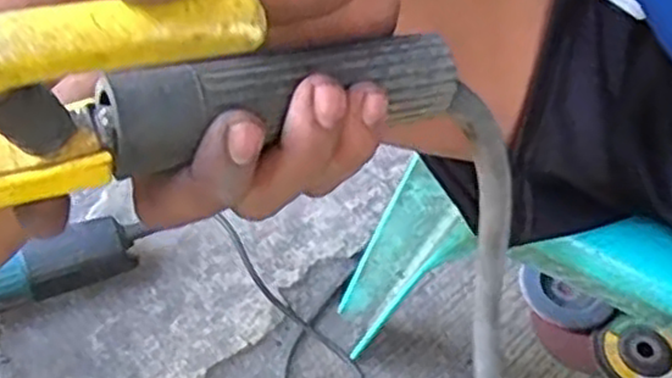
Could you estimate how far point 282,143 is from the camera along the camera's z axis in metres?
0.24

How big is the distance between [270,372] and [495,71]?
39.8cm

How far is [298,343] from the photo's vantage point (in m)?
0.71

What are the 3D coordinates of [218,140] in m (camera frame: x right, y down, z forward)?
(-0.036, -0.014, 0.230)

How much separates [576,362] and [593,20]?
0.44 meters

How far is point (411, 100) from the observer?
0.27 metres

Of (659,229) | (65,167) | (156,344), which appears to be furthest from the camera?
(156,344)

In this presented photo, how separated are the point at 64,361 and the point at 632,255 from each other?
0.47m

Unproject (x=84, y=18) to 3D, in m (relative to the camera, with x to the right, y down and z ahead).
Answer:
(-0.059, -0.040, 0.175)

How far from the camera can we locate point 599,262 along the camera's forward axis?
481mm

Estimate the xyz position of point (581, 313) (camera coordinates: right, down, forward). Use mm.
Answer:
(230, 120, 761)

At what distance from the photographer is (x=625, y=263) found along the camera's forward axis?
48.0 centimetres

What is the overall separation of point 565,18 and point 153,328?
467 millimetres

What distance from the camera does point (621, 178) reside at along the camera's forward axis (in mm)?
451

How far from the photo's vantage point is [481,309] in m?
0.39

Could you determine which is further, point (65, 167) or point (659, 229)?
point (659, 229)

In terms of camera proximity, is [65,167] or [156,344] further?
[156,344]

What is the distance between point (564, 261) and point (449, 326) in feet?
0.92

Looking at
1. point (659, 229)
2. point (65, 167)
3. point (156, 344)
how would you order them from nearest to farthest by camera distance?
point (65, 167) < point (659, 229) < point (156, 344)

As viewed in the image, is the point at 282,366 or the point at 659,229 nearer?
the point at 659,229

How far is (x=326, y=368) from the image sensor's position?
706mm

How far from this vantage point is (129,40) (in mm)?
178
